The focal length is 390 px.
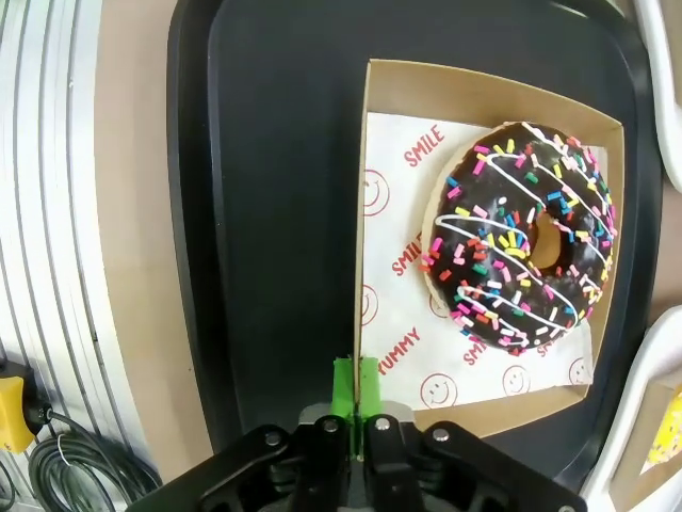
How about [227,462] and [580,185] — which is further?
[580,185]

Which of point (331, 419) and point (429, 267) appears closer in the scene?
point (331, 419)

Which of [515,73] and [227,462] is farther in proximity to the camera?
[515,73]

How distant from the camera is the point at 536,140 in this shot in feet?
0.412

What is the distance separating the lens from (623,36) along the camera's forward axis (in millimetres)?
133

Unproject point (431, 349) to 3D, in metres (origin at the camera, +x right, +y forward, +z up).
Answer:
(0.041, 0.160, -0.035)

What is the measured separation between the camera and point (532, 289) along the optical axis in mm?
134

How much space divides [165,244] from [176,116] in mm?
54

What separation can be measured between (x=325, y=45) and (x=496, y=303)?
0.120 metres

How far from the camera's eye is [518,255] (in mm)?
131

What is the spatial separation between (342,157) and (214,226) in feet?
0.192

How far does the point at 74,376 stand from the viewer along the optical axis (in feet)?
1.008

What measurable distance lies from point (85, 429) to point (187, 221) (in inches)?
11.21

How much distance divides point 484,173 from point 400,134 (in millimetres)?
38

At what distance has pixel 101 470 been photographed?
11.55 inches

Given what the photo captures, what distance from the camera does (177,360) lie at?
165 millimetres

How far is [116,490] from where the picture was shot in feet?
1.003

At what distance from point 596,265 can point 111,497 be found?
451 mm

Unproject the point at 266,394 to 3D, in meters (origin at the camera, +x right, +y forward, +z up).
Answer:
(-0.031, 0.170, -0.058)

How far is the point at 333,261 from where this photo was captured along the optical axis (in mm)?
158

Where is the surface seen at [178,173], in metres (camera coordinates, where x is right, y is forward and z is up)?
(-0.059, 0.135, 0.035)
